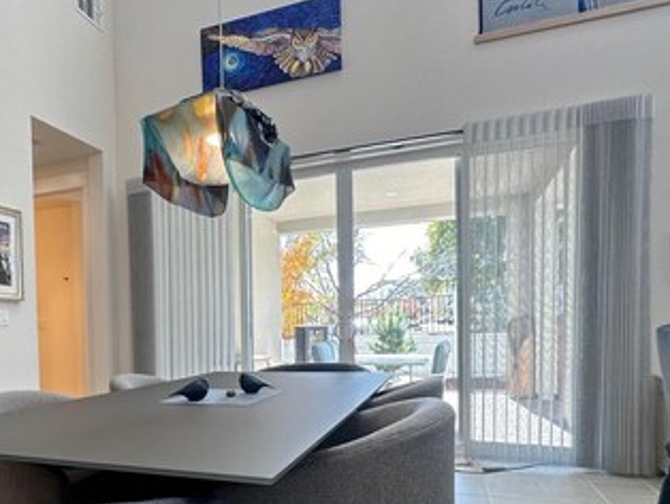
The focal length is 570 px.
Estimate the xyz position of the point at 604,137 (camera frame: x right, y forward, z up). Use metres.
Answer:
(1.58, 4.23, 0.64)

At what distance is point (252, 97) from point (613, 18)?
7.94ft

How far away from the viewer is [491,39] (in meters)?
4.52

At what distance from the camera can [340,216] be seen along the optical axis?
4.63 m

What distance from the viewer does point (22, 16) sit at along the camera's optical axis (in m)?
3.91

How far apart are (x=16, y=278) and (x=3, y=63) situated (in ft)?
4.68

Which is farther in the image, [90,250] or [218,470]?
[90,250]

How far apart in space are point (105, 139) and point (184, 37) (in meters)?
1.08

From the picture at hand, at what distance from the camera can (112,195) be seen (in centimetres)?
488

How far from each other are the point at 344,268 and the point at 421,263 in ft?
1.82

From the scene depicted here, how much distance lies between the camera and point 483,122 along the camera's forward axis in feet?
14.5

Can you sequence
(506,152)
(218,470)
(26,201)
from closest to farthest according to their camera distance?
1. (218,470)
2. (26,201)
3. (506,152)

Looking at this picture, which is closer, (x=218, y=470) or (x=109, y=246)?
(x=218, y=470)

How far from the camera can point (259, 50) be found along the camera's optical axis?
4.89m

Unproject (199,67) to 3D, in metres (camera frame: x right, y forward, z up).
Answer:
(-1.19, 4.98, 1.52)

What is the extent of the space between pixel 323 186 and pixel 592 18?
1940 millimetres

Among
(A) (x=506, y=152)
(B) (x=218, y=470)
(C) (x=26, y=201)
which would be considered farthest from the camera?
(A) (x=506, y=152)

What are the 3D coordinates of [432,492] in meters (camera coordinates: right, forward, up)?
(0.22, 1.34, -0.56)

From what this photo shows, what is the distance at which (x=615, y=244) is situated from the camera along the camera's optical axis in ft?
13.5

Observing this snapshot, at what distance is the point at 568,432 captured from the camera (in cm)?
404

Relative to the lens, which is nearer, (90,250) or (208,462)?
(208,462)

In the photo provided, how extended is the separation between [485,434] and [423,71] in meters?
2.60

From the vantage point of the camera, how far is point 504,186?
430 cm
